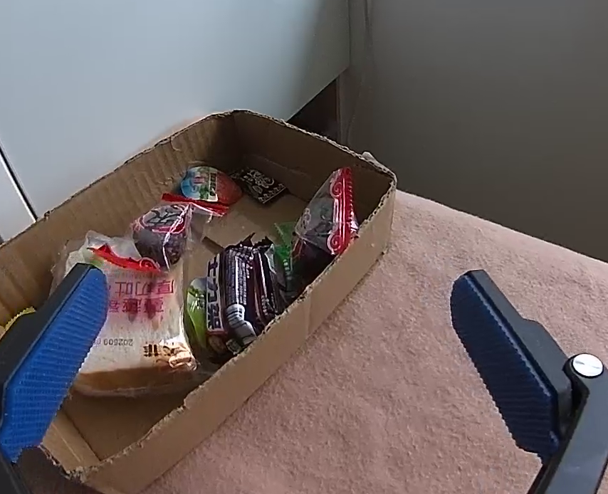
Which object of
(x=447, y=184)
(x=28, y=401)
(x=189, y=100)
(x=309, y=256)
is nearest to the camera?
(x=28, y=401)

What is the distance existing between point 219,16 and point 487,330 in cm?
47.3

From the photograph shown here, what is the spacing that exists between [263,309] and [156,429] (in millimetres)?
102

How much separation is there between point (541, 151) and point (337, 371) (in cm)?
61.5

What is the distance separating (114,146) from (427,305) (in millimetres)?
328

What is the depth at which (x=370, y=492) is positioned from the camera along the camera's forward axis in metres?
0.209

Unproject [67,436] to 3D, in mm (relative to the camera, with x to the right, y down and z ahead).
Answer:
(-128, 116, 208)

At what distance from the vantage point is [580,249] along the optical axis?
0.749 metres

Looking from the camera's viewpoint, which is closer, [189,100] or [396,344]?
[396,344]

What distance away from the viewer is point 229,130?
35.6 centimetres

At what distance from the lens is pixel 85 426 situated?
0.226m

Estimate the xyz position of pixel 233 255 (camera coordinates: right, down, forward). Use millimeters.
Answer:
(-41, 6, 259)

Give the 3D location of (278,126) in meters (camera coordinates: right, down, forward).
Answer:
(-0.020, -0.092, 0.326)

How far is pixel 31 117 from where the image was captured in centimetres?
30.8

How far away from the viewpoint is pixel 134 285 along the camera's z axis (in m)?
0.255

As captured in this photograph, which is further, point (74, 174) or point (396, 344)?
point (74, 174)

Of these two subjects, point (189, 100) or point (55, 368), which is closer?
point (55, 368)

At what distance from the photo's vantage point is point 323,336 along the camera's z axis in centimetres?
27.6

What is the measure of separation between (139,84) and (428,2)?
48.9 cm

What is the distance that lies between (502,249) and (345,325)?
13.4 cm

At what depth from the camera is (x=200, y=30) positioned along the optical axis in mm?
435

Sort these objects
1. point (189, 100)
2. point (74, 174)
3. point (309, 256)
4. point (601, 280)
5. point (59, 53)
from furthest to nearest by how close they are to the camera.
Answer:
point (189, 100) → point (74, 174) → point (59, 53) → point (601, 280) → point (309, 256)

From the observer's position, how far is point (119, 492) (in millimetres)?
186
